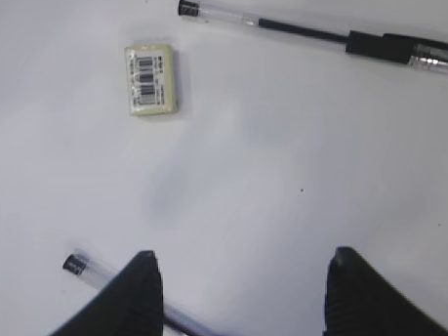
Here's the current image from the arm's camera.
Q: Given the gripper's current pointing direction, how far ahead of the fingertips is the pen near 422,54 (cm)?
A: roughly 12.6 cm
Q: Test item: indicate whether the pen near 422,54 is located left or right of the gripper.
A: right
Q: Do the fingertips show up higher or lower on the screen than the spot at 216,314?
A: higher
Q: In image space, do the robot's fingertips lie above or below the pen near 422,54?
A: below
